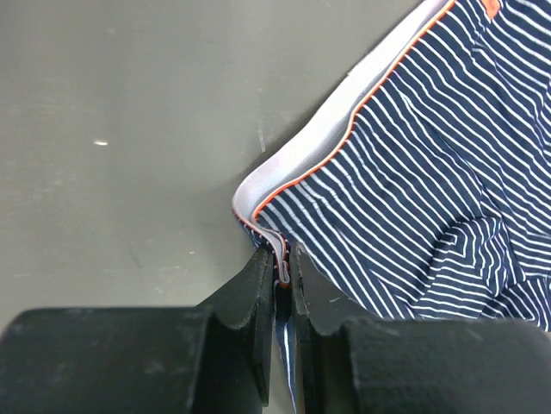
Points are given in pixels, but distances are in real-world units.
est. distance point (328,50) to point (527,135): 16 centimetres
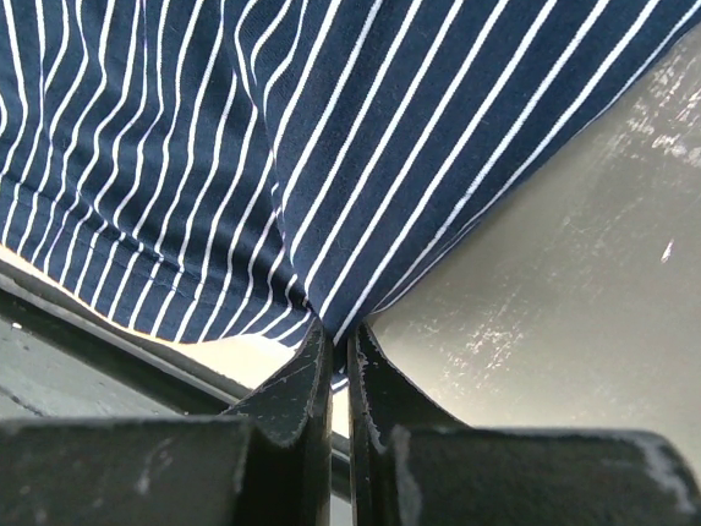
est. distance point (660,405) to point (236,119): 14 centimetres
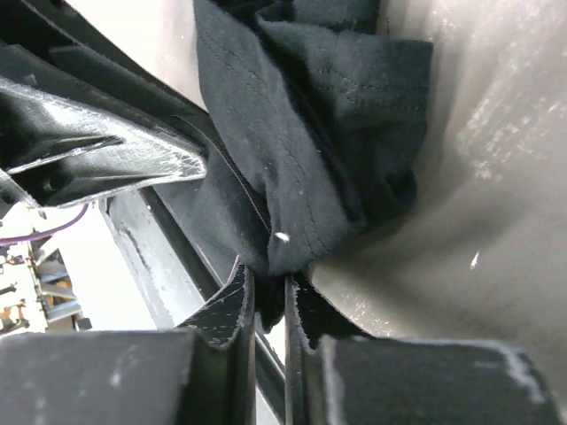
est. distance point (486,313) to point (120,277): 41 centimetres
